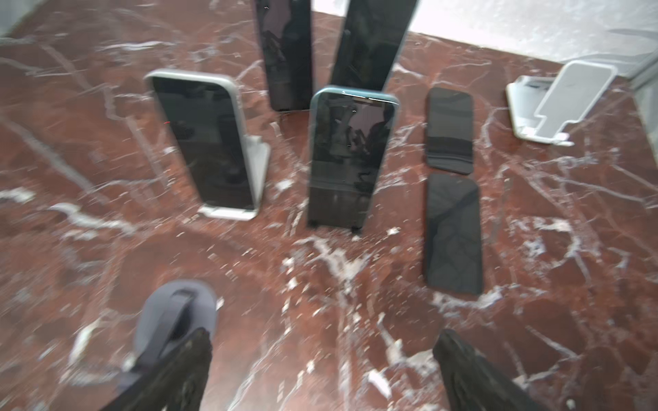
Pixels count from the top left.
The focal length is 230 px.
If the rule is 'grab the black phone at <282, 16> unless it is closer to the camera than the white-framed phone at <197, 99>', should the black phone at <282, 16> be grabbed? Return JSON.
Answer:
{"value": "yes"}
Because of the white-framed phone at <197, 99>, which side of the frame is the risky lane, left or right? Return JSON.
Answer:
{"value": "left"}
To get the black phone at <282, 16> sharp after focusing on the white-framed phone at <197, 99>, would the focus have to move closer in? Return JSON.
Answer:
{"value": "no"}
From the camera's view, to sweep the black phone at <282, 16> away from the gripper, do you sweep to the right? Return JSON.
Answer:
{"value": "no"}
Is the white-framed phone at <197, 99> lost if only the left half of the frame is kept? Return JSON.
Answer:
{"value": "no"}
